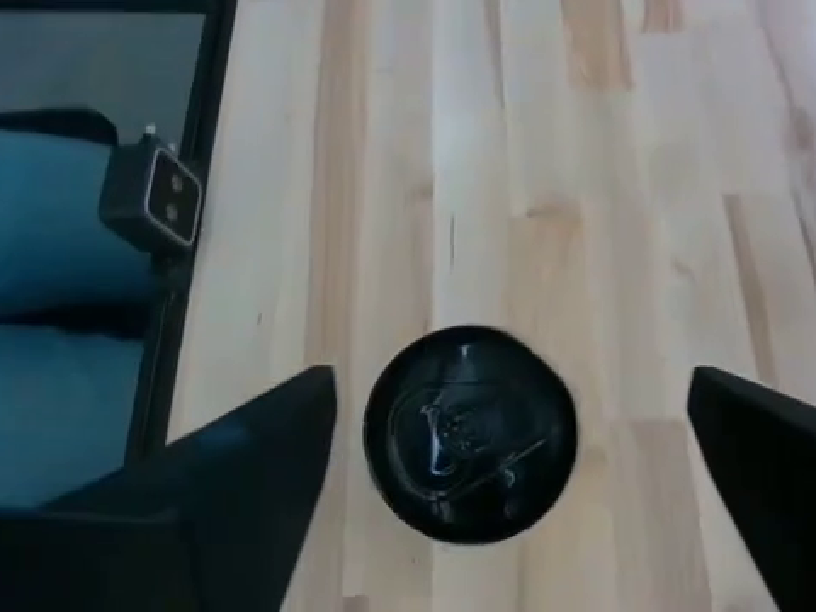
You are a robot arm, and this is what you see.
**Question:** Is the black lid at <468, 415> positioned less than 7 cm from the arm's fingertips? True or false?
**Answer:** True.

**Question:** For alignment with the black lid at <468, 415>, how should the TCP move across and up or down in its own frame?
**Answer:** Left by 1.2 cm / down by 2.0 cm.

